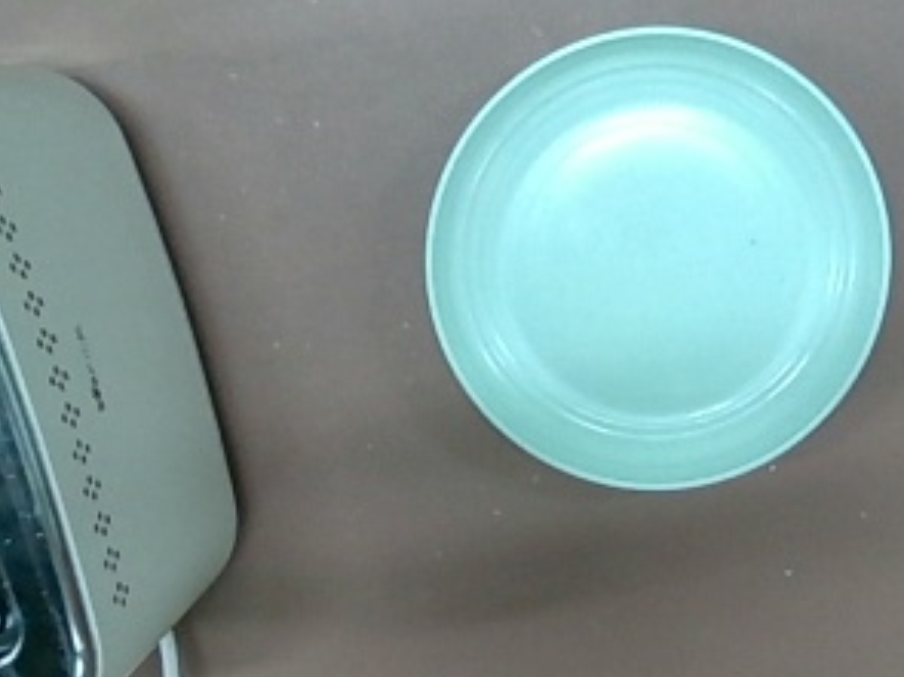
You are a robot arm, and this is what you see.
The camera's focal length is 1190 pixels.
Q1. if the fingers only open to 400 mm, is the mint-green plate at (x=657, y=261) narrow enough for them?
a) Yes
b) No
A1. a

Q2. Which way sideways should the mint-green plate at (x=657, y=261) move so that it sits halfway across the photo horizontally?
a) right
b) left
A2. b

